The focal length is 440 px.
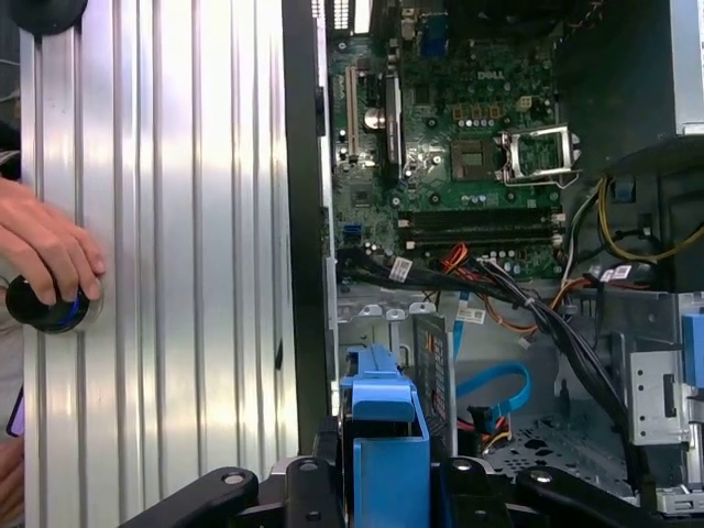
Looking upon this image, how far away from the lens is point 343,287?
0.432 meters

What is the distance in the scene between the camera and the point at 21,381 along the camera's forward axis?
1.583 feet

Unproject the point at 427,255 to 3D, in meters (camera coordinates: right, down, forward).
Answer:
(0.074, -0.012, 0.417)

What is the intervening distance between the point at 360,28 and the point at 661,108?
0.267 meters

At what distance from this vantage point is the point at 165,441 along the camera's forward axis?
1.455 ft

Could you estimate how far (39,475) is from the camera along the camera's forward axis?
433mm

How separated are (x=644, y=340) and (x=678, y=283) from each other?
144 mm

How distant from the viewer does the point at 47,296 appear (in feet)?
1.255

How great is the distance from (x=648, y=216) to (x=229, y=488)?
0.485 m

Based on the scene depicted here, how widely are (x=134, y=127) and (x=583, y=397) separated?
503 millimetres

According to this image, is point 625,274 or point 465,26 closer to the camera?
point 625,274

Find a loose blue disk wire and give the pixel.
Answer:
(524, 392)

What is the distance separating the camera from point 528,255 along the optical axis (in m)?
0.428

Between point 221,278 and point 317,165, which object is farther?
point 221,278

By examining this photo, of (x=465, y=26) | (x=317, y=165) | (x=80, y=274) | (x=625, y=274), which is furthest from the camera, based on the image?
(x=80, y=274)

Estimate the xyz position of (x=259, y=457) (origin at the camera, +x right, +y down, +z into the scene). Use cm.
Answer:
(-9.2, 19.2, 44.4)

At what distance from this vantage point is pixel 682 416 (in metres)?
0.284

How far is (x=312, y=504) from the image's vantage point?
3.67 inches

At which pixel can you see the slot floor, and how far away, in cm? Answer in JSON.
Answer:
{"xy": [539, 441], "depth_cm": 40.0}
